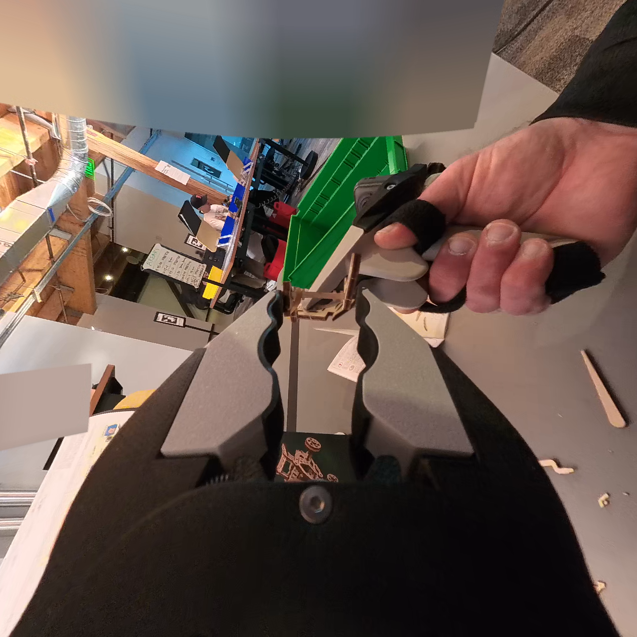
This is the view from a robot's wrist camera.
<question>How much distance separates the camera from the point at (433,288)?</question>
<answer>approximately 7.2 inches</answer>
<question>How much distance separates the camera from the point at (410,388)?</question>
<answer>approximately 3.0 inches</answer>
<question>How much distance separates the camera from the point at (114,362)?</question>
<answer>approximately 160.9 inches</answer>
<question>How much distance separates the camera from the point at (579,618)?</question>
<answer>approximately 1.6 inches</answer>
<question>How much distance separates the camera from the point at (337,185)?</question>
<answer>approximately 22.8 inches</answer>
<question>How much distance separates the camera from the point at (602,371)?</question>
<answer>approximately 7.4 inches</answer>
